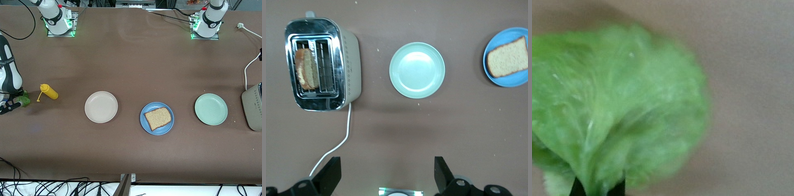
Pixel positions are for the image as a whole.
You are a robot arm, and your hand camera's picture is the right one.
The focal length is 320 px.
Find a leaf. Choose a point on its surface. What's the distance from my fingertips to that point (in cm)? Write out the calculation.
Where the fingertips would meet: pixel (603, 188), depth ≈ 16.4 cm
Leaf: pixel (606, 108), depth ≈ 13.3 cm
Ahead = object depth − fingertip depth = 13.3 − 16.4 = -3.1 cm
Right of the fingertips ≈ 0.4 cm
Down from the fingertips ≈ -4.4 cm
Straight-line distance = √(ahead² + right² + down²) = √((-3.1)² + 0.4² + (-4.4)²) = 5.4 cm
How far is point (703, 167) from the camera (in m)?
0.164
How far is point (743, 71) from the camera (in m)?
0.137
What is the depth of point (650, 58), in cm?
13.4
